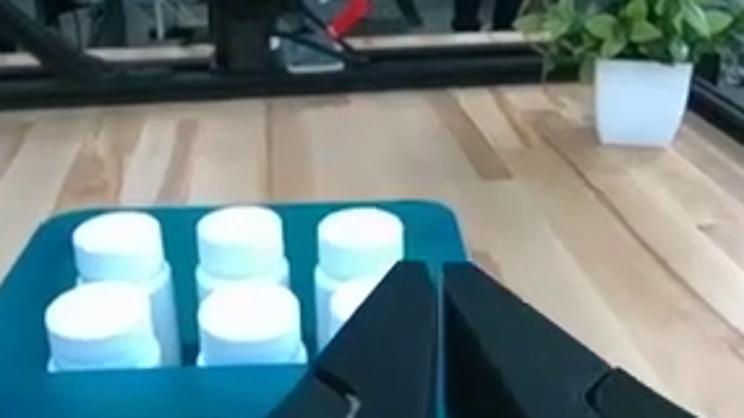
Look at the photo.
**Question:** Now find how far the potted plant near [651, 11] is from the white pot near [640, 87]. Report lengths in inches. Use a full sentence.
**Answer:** The straight-line distance between the white pot near [640, 87] and the potted plant near [651, 11] is 2.2 inches.

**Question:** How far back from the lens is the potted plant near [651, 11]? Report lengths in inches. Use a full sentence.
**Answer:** In this image, the depth of the potted plant near [651, 11] is roughly 22.9 inches.

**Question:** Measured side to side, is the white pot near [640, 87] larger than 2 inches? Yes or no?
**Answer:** yes

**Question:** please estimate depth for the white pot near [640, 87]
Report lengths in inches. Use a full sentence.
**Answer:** The white pot near [640, 87] sits 23.8 inches from the camera.

